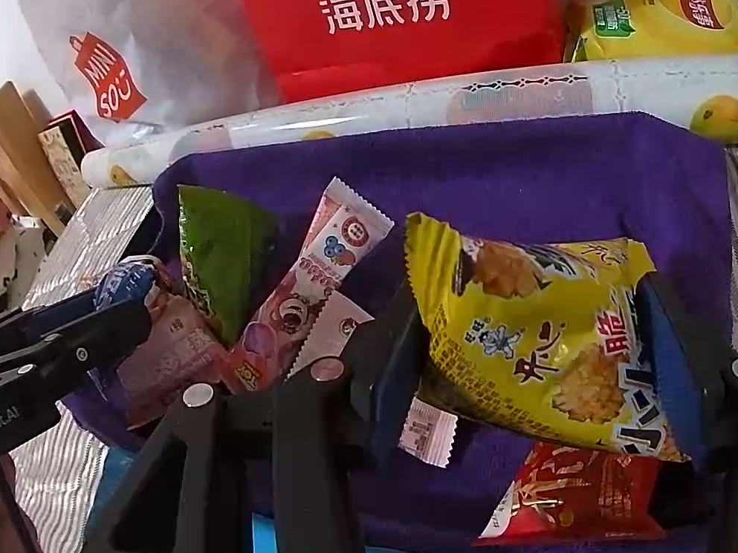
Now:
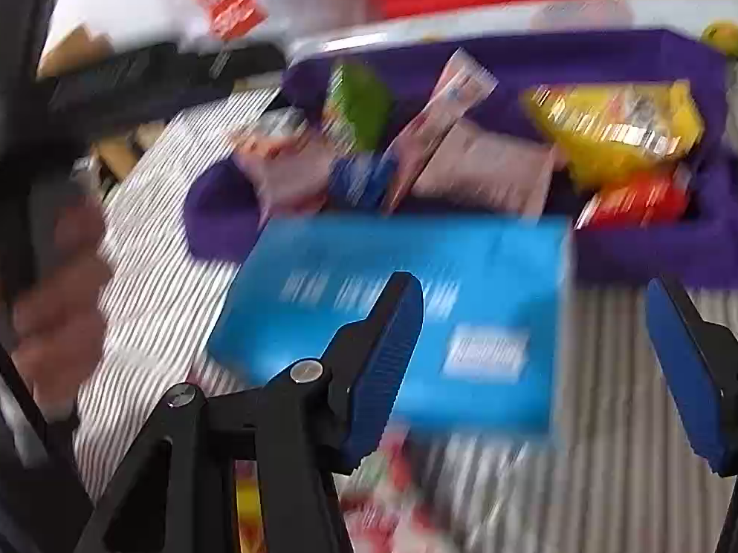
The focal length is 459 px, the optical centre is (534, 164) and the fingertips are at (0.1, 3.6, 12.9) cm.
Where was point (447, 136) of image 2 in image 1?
[322, 313]
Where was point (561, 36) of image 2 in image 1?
[489, 130]
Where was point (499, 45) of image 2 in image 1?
[407, 145]
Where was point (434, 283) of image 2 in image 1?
out of view
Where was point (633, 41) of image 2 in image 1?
[594, 133]
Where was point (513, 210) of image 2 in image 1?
[408, 453]
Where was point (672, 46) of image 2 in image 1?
[650, 139]
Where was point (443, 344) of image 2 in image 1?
out of view
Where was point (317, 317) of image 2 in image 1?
out of view
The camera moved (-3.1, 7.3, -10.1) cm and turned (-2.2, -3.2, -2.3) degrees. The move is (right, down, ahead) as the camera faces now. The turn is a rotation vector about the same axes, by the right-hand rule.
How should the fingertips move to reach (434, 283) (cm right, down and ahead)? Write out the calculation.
Match in image 1: out of view, so can't triangulate
Estimated depth ≈ 16.5 cm
Right of the camera ≈ -3.7 cm
Down from the camera ≈ 4.5 cm
Offset = (right, down, depth) - fingertips = (-3.7, 4.5, 16.5) - (0.1, 3.6, 12.9) = (-3.8, 0.9, 3.6) cm
Between the fingers? no
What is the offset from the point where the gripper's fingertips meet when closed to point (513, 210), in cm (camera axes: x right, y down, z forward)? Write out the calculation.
Match in image 1: (408, 453)
Lens distortion: too large to triangulate
Estimated depth ≈ 25.4 cm
Right of the camera = (x - centre x) · depth / focal length = (513 - 534) · 25.4 / 459 = -1.2 cm
Down from the camera = (y - centre y) · depth / focal length = (210 - 164) · 25.4 / 459 = 2.5 cm
Offset = (right, down, depth) - fingertips = (-1.2, 2.5, 25.4) - (0.1, 3.6, 12.9) = (-1.3, -1.1, 12.5) cm
Between the fingers? no
